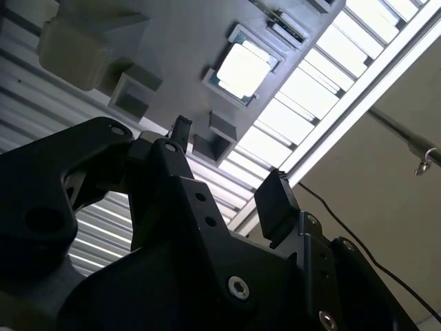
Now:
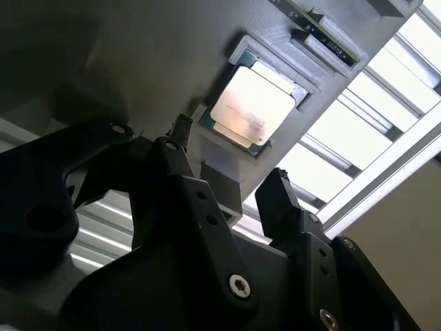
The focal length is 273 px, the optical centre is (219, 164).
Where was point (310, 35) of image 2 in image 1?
[276, 24]
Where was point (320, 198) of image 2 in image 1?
[292, 141]
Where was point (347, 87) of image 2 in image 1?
[304, 58]
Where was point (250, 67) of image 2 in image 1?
[241, 44]
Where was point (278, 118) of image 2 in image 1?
[259, 78]
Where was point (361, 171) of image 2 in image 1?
[319, 120]
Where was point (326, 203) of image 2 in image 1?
[297, 146]
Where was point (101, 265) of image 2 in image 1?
hidden
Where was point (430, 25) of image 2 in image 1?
[353, 19]
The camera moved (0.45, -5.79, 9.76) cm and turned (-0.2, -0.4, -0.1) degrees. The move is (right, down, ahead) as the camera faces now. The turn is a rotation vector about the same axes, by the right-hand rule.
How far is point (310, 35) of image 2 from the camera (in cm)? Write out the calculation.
Match in image 1: (276, 24)
Lens distortion: small
Without the rotation = (276, 24) rotated by (0.2, 0.4, 0.1) degrees = (278, 23)
Parallax in x = 278 − 310 = -32 px
Pixels from centre = 278 − 219 = 59 px
Depth = (focal length × move right − pixels from centre × move ahead) / parallax = (273 × 0.45 − 59 × 9.76) / (-32) = (122.85 − 575.84) / (-32) = -452.99 / (-32) = 14.2 cm
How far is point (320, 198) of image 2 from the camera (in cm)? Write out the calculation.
Match in image 1: (292, 141)
Lens distortion: small
Without the rotation = (292, 141) rotated by (0.2, 0.4, 0.1) degrees = (294, 140)
Parallax in y = 140 − 198 = -58 px
Pixels from centre = 140 − 164 = -24 px
Depth = (focal length × move down − pixels from centre × move ahead) / parallax = (273 × (-5.79) − (-24) × 9.76) / (-58) = (-1580.67 − (-234.24)) / (-58) = -1346.43 / (-58) = 23.2 cm
